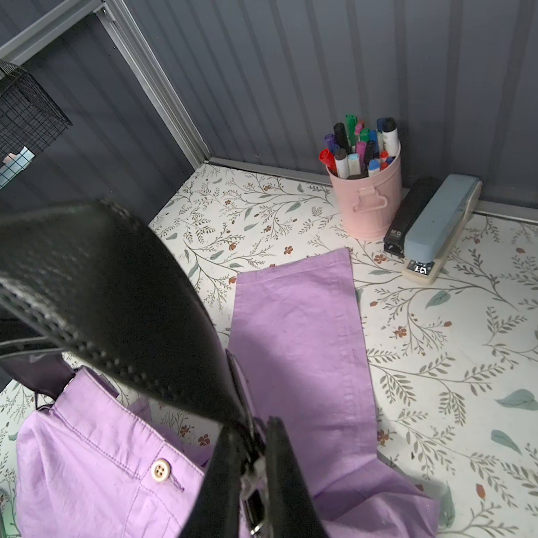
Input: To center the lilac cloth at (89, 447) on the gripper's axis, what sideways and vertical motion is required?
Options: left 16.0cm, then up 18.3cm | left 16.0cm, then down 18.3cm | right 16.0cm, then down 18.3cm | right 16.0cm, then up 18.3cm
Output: left 16.0cm, then down 18.3cm
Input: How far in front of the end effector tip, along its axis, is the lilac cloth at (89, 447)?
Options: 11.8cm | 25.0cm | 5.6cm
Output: 11.8cm
